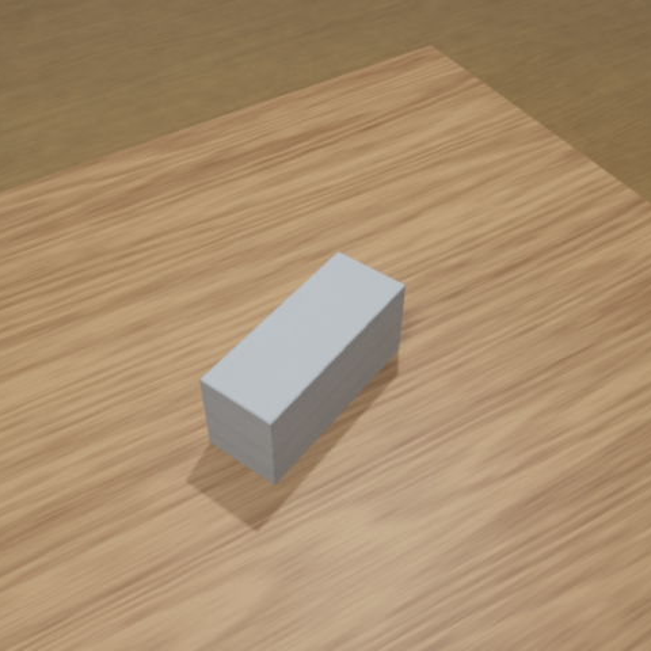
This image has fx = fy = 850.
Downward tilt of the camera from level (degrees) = 47
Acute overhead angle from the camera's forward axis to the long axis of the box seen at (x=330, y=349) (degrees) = 36
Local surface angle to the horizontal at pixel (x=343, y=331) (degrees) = 0
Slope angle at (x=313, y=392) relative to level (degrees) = 90
